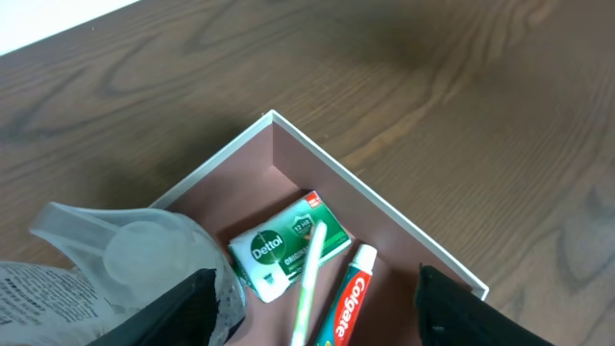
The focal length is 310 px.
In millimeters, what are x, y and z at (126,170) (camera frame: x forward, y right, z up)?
(296, -175, 3)

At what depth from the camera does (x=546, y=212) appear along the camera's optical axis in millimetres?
326

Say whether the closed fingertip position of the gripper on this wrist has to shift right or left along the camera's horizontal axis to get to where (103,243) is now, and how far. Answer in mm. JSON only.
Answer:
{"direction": "left", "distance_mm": 71}

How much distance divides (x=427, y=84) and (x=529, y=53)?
0.177 m

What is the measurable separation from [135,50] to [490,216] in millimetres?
431

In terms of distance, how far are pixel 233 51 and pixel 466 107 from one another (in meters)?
0.288

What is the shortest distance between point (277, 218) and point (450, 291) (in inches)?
7.71

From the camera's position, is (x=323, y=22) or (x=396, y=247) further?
(x=323, y=22)

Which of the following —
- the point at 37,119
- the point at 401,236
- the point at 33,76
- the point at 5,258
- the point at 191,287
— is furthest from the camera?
the point at 33,76

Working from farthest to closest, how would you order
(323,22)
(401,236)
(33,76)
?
(323,22), (33,76), (401,236)

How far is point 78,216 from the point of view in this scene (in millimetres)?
109

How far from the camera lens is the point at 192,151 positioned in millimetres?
312

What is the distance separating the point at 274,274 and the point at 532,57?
1.479ft

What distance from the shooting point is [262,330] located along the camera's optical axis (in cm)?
25.0

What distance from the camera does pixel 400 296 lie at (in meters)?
0.271

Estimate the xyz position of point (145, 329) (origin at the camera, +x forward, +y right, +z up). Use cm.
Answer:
(6.0, -3.2, -3.0)

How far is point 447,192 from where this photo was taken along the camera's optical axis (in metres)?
0.323

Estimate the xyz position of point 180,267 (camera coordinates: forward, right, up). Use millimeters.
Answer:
(117, -49, -35)

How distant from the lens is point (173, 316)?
0.223ft

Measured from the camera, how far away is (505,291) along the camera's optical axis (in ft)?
0.939

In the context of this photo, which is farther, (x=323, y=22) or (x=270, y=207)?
(x=323, y=22)

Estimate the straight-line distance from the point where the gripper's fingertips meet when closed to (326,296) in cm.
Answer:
18.6

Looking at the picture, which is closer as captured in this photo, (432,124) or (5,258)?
(5,258)

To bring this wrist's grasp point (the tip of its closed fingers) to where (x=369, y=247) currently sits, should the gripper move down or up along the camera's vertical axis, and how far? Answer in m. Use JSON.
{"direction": "down", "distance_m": 0.029}

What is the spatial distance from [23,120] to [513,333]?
415 mm

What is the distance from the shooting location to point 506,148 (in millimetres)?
356

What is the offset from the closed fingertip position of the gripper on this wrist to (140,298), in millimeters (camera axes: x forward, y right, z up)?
(16, -60, -11)
